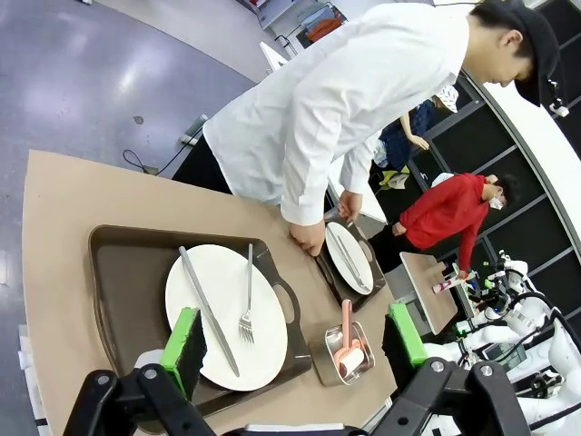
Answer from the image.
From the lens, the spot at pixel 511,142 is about 381.4 cm away.
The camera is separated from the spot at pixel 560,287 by 318.9 cm.
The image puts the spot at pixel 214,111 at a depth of 259.5 cm.
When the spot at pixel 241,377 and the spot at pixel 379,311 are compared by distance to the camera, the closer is the spot at pixel 241,377.
